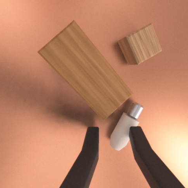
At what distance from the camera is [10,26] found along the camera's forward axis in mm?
108

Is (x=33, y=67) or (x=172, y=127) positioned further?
(x=172, y=127)

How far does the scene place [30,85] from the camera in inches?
4.63

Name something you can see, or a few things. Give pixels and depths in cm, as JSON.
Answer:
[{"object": "cube", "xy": [140, 45], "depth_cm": 10.1}, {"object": "plug", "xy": [125, 126], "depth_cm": 12.0}, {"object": "block", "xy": [85, 70], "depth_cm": 10.0}]

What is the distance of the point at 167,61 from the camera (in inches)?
5.12

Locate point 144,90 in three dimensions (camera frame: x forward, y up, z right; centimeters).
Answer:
(13.2, 0.4, 4.8)

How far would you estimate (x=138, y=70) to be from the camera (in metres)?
0.128

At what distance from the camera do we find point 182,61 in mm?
132

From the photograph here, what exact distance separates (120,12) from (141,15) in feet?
0.061

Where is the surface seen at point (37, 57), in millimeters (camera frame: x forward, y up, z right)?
(114, 28, -43)

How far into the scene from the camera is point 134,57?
10.4 cm

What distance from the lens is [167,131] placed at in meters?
0.145

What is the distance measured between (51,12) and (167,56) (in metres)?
0.106

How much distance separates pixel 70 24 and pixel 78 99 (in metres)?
0.059

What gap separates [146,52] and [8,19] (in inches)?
4.01

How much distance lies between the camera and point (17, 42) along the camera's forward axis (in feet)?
0.362
